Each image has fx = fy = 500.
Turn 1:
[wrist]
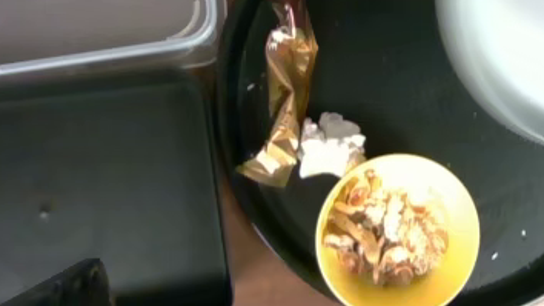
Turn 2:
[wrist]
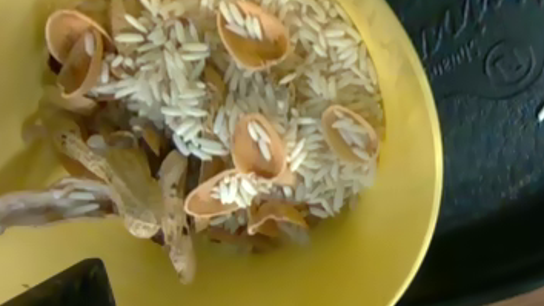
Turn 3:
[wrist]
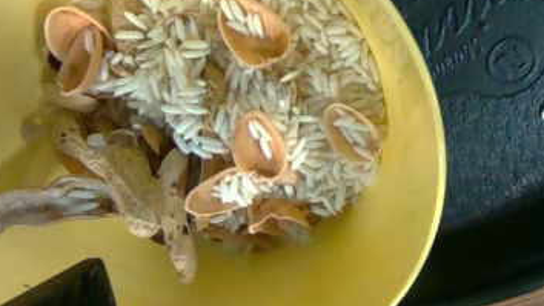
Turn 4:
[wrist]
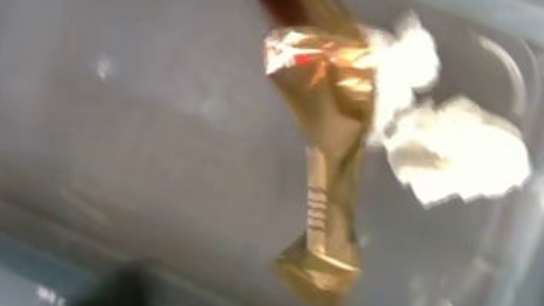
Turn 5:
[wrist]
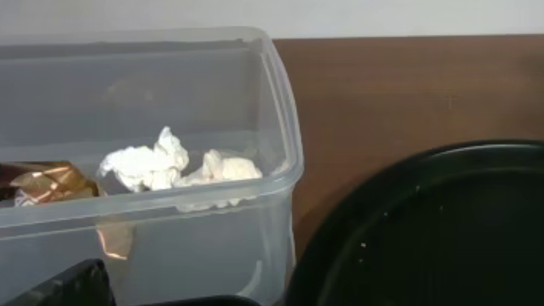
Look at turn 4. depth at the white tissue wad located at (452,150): 20.7 centimeters
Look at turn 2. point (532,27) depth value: 12.6 centimeters
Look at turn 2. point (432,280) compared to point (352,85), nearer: point (352,85)
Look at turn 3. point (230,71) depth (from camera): 12.9 centimeters
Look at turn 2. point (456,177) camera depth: 15.0 centimeters
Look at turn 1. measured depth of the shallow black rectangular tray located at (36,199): 40.6 centimeters
